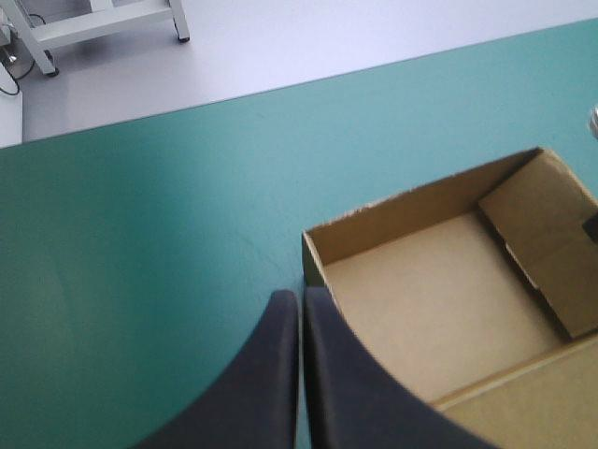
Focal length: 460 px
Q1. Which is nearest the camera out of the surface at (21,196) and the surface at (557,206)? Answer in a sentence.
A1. In the depth comparison of the surface at (21,196) and the surface at (557,206), the closer one is the surface at (557,206).

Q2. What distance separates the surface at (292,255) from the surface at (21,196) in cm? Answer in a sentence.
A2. The distance from the surface at (292,255) to the surface at (21,196) is 35.2 centimeters.

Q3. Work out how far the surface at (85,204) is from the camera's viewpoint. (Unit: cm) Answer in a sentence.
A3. The surface at (85,204) lies at roughly 57.8 centimeters from the camera.

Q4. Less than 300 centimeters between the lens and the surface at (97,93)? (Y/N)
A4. Y

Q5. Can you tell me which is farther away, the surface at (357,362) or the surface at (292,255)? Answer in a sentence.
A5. In this photo, of the surface at (357,362) and the surface at (292,255), the more distant one is the surface at (292,255).

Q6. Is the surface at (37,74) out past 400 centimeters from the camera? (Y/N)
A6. N

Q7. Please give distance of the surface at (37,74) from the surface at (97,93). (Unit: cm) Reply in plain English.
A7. Straight-line distance, the surface at (37,74) to the surface at (97,93): 26.4 centimeters.

